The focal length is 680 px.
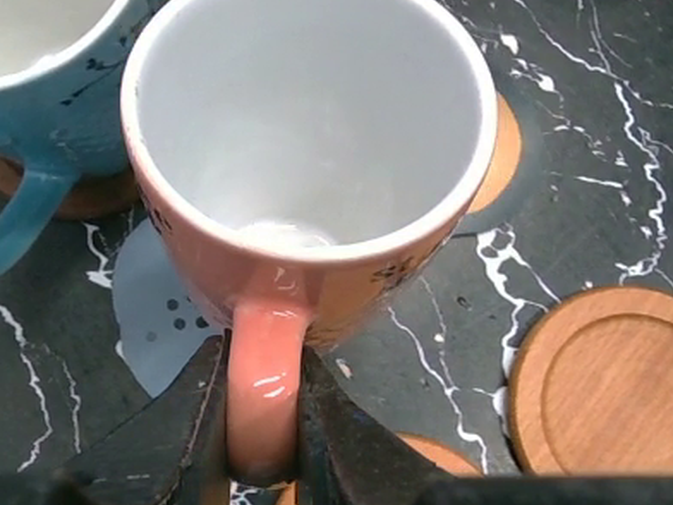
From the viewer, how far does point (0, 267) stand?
0.18 m

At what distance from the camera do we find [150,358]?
0.24 metres

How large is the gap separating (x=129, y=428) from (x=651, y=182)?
0.24 metres

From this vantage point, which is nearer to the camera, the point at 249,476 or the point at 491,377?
the point at 249,476

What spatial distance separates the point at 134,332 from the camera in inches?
9.42

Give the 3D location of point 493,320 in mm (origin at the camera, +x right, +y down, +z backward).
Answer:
(58, 25, -256)

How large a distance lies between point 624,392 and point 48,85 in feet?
0.70

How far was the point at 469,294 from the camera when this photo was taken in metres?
0.26

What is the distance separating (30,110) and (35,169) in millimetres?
57

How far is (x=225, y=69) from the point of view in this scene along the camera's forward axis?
0.458ft

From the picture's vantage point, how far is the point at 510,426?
245mm

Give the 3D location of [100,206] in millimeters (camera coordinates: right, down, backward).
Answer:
(-88, -17, -244)

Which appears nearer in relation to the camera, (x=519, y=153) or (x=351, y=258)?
(x=351, y=258)

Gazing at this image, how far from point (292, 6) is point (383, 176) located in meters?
0.04

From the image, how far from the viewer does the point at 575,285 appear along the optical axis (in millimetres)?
262

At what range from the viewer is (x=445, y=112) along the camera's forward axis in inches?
5.17

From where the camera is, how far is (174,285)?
0.24 meters

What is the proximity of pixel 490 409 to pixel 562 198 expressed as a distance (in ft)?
0.28

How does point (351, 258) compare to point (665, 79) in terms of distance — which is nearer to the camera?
point (351, 258)

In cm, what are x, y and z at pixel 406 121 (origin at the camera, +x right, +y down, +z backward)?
(1.4, -2.7, -14.3)

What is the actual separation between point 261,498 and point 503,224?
0.446ft

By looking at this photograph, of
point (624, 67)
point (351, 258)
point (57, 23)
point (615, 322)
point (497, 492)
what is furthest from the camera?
point (624, 67)

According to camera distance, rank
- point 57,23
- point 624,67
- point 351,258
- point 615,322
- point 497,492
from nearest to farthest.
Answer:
point 497,492 → point 351,258 → point 57,23 → point 615,322 → point 624,67
